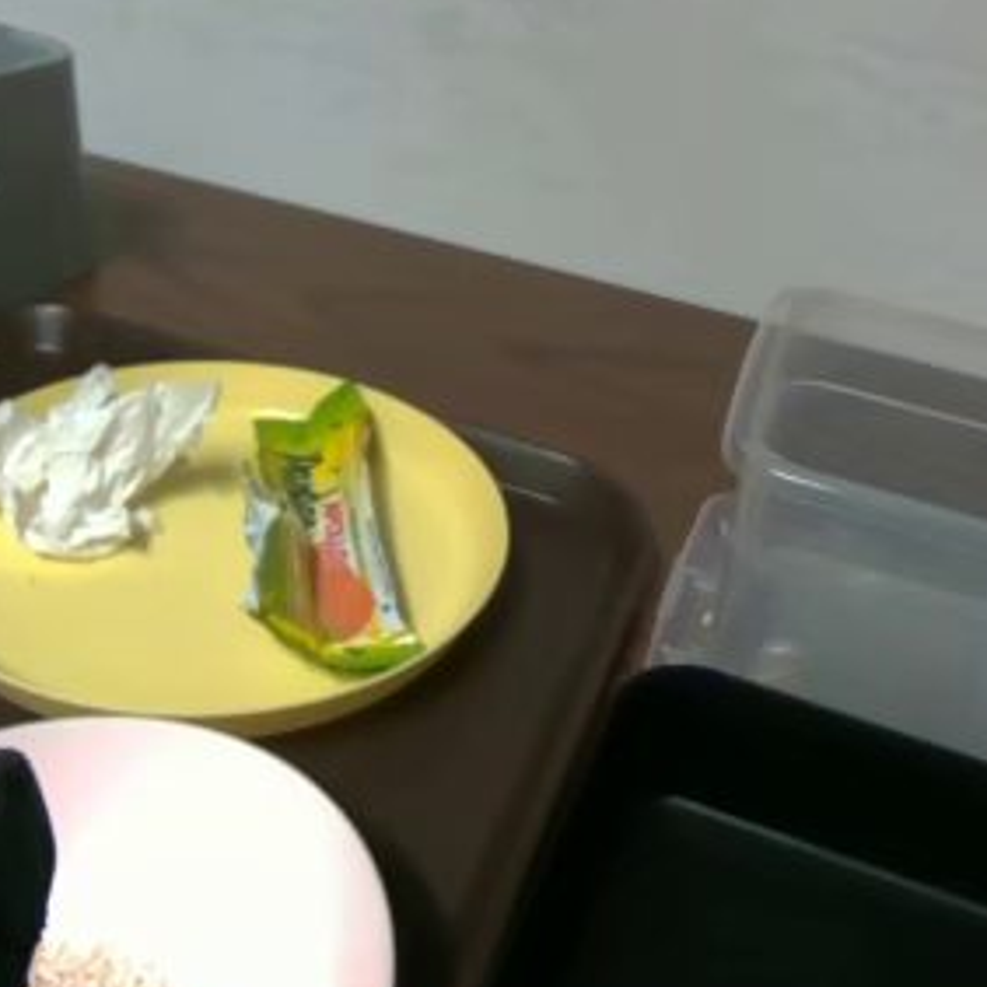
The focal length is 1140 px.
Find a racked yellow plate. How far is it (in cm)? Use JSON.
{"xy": [92, 635], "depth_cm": 32.6}
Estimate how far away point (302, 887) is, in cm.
23.4
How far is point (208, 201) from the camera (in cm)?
63.2
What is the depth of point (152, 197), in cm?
61.9
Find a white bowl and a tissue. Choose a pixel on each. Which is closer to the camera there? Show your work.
White bowl: at (218, 873), depth ≈ 24.2 cm
Tissue: at (61, 467), depth ≈ 36.0 cm
Comparison: 24.2 < 36.0
Closer: white bowl
